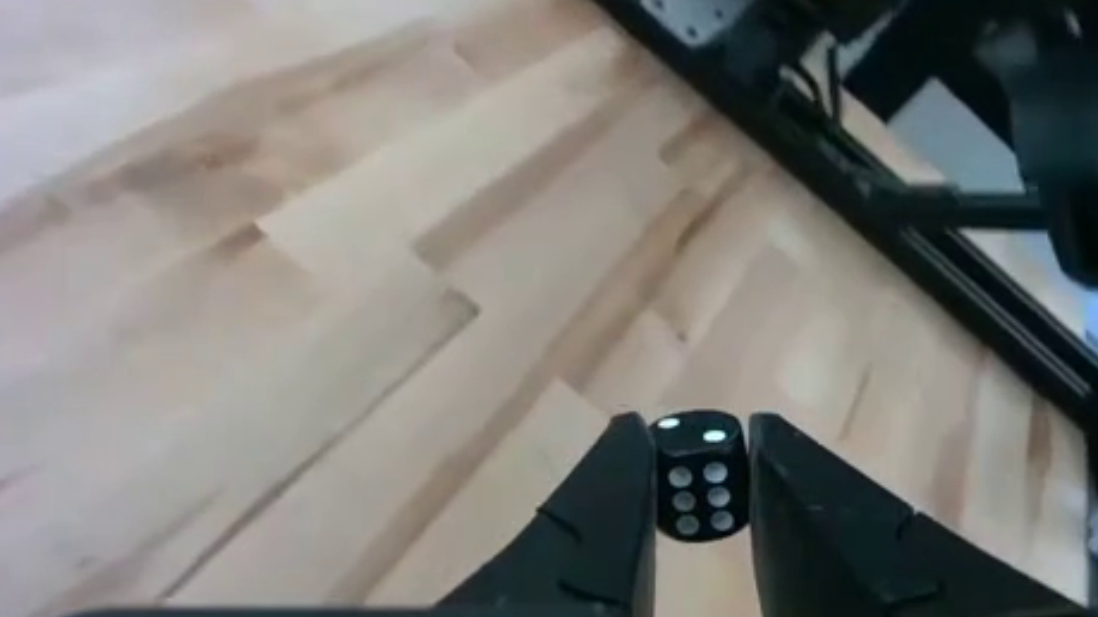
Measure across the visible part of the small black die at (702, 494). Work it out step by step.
Physical size ~ 1.7 cm
Endpoints: (698, 412), (705, 539)
Size in pixels = sqrt((705 - 698)**2 + (539 - 412)**2) = 127 px
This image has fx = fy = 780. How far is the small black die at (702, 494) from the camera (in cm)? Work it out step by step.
Depth = focal length * physical size / size in pixels = 780 * 1.7 / 127 = 10.4 cm
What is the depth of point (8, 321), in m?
0.239
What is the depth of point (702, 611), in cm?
30.8
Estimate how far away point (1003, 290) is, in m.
0.568
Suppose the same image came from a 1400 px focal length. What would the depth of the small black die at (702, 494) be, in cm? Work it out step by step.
Depth = focal length * physical size / size in pixels = 1400 * 1.7 / 127 = 18.7 cm
